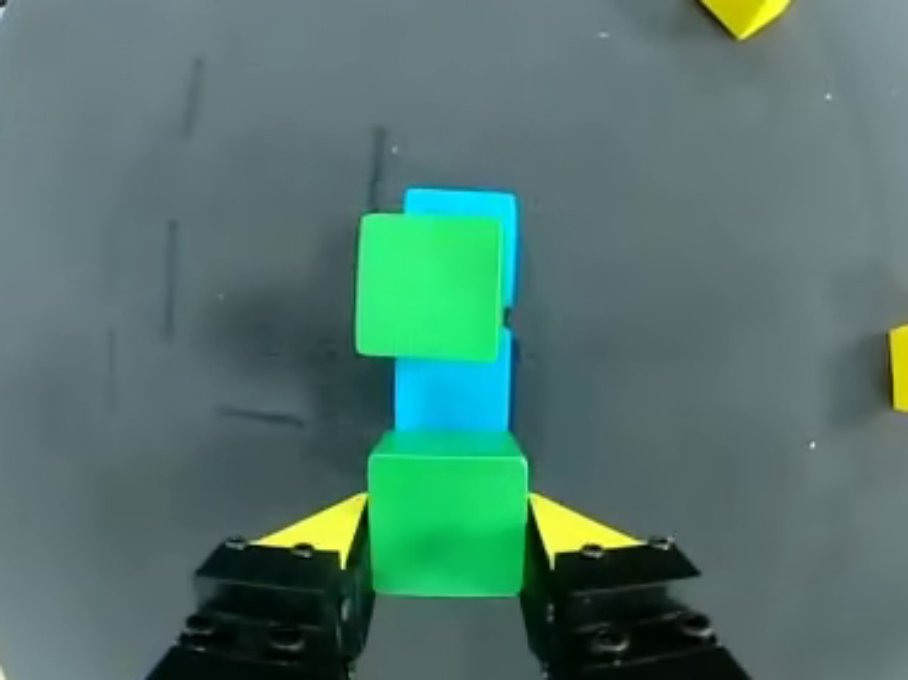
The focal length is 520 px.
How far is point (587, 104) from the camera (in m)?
0.16
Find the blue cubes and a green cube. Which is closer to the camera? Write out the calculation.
Blue cubes: at (452, 394), depth ≈ 13.4 cm
Green cube: at (433, 283), depth ≈ 10.4 cm
Comparison: 10.4 < 13.4
Closer to the camera: green cube
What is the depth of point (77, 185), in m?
0.19
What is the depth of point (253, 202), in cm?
17.5
